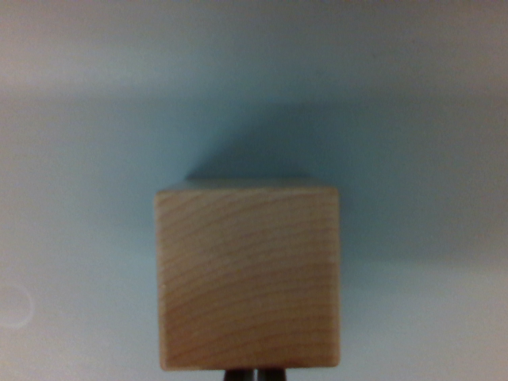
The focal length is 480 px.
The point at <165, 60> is 0 millimeters above the table.
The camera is 153 millimeters above the table.
